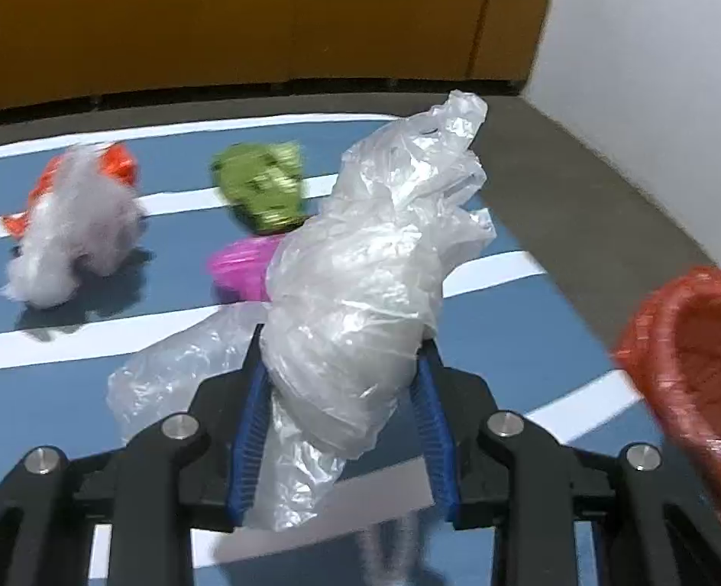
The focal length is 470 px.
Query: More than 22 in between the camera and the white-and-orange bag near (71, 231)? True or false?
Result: false
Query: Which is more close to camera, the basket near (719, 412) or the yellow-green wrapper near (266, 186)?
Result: It's the yellow-green wrapper.
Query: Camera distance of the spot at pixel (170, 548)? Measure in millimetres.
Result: About 53 mm.
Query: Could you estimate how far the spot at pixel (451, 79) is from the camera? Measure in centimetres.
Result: 186.3 cm from the camera.
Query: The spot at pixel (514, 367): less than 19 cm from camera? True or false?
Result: false
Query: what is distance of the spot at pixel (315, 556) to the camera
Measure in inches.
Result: Roughly 7.7 in.
